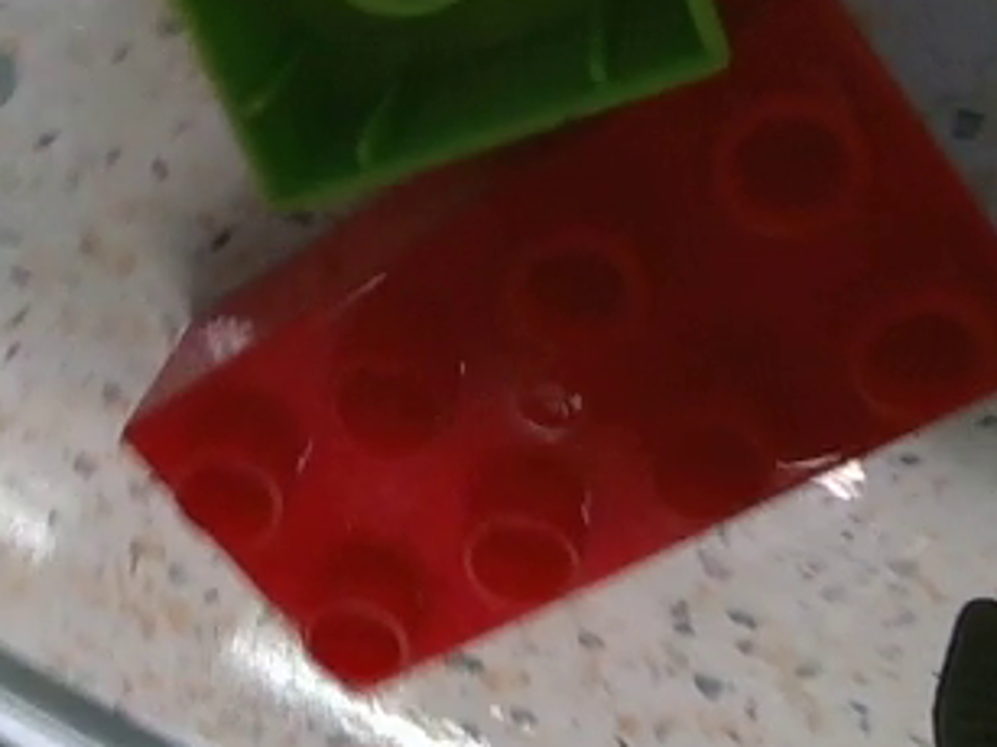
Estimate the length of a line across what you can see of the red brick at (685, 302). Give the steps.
True size ≈ 6.2 cm
Opposite edges: (260, 589), (931, 138)
Size in the image = √((931 − 260)² + (589 − 138)²) = 808 px
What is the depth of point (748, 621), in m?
0.120
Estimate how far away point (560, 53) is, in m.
0.086
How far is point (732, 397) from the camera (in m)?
0.088
